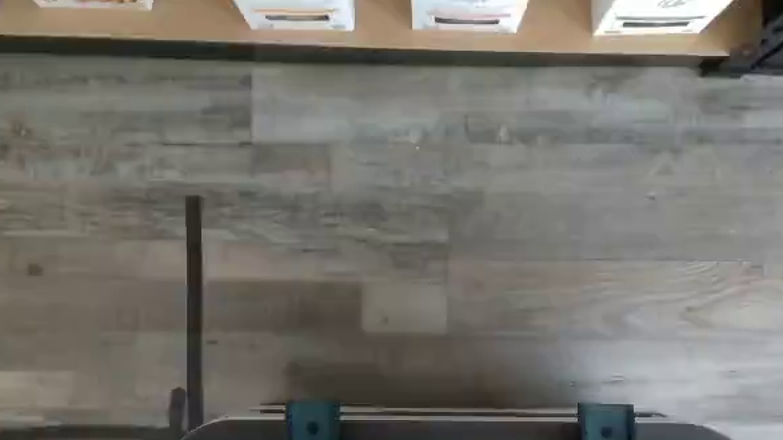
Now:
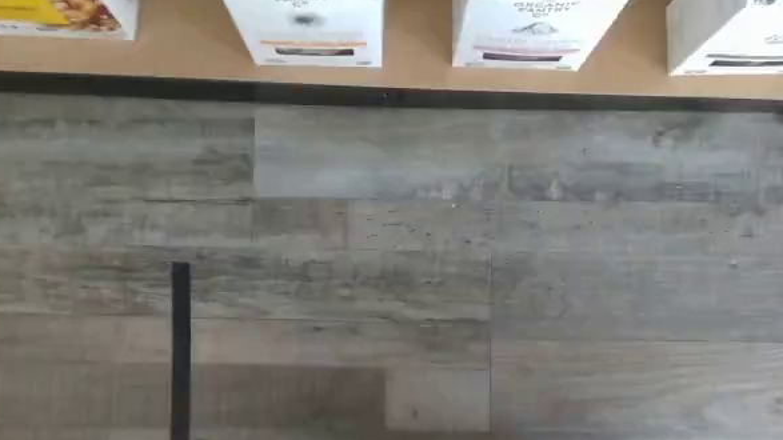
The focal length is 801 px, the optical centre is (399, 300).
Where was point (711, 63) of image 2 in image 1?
[622, 24]
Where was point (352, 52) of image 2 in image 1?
[328, 17]
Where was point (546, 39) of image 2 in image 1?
[480, 5]
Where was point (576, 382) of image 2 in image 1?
[519, 294]
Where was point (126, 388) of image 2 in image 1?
[149, 299]
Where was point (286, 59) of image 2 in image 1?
[274, 24]
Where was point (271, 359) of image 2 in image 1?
[267, 275]
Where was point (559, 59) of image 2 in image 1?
[497, 22]
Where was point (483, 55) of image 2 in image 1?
[435, 19]
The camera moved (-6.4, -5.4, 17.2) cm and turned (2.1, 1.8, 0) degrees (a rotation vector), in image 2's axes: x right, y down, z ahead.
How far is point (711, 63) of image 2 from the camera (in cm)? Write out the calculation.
Same point in image 1: (622, 24)
Lens distortion: small
With the camera's turn undone = (622, 24) rotated by (-2.1, -1.8, 0) degrees = (593, 59)
Shift in x = 593 - 711 = -118 px
Pixels from centre = 593 - 399 = 194 px
Depth = (focal length * move right - pixels from centre * move ahead) / shift = (801 * (-6.4) - 194 * 17.2) / (-118) = (-5126.4 - 3336.8) / (-118) = -8463.2 / (-118) = 71.7 cm
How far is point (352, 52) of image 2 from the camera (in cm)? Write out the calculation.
Same point in image 1: (328, 17)
Lens distortion: small
With the camera's turn undone = (328, 17) rotated by (-2.1, -1.8, 0) degrees = (304, 49)
Shift in x = 304 - 352 = -48 px
Pixels from centre = 304 - 399 = -95 px
Depth = (focal length * move right - pixels from centre * move ahead) / shift = (801 * (-6.4) - (-95) * 17.2) / (-48) = (-5126.4 - (-1634)) / (-48) = -3492.4 / (-48) = 72.8 cm
